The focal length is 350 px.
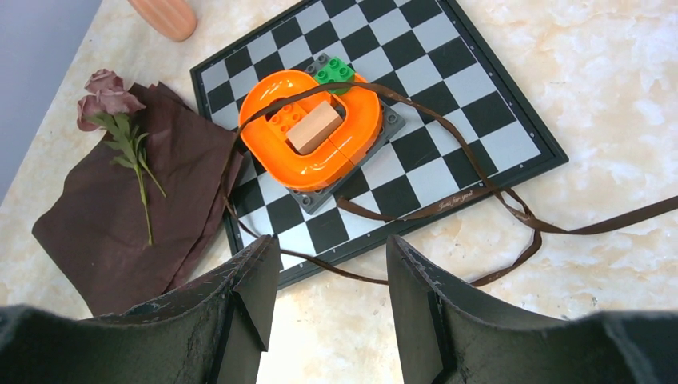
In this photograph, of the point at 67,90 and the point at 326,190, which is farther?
the point at 67,90

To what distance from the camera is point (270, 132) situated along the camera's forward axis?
0.35 metres

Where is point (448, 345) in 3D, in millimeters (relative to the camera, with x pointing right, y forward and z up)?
(22, 69, -30)

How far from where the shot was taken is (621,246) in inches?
10.48

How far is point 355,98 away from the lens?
331 mm

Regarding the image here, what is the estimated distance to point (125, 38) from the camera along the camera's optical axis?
563mm

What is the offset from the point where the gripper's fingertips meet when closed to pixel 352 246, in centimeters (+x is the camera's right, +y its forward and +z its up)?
(1.7, 16.8, -2.7)

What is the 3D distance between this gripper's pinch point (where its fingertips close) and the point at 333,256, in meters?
0.18

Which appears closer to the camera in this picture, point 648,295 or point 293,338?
point 648,295

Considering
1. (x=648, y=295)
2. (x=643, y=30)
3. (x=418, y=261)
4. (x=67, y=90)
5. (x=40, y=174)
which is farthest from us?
(x=67, y=90)

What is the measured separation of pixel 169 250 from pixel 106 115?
0.770ft

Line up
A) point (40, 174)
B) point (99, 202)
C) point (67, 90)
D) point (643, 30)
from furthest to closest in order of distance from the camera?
point (67, 90) → point (40, 174) → point (99, 202) → point (643, 30)

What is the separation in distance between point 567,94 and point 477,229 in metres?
0.15

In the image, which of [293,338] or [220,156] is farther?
[220,156]

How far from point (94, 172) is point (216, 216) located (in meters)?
0.24

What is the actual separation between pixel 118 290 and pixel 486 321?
464mm

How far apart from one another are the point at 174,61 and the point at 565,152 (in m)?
0.51

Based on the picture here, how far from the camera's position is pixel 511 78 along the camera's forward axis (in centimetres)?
31.0

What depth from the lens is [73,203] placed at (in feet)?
1.57

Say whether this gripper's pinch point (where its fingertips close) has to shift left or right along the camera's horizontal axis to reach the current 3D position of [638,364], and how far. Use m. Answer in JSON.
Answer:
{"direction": "right", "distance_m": 0.030}

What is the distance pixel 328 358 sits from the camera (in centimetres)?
31.6

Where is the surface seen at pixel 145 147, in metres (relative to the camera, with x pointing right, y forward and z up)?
(-0.263, 0.466, 0.063)

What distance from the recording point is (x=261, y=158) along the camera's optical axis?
0.34 meters

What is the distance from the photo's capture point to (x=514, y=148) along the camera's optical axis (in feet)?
0.96

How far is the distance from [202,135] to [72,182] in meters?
0.24

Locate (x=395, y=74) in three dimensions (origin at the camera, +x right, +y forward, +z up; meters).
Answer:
(0.057, 0.351, 0.121)

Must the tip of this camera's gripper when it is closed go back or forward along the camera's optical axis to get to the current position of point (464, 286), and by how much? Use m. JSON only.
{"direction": "back", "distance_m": 0.059}
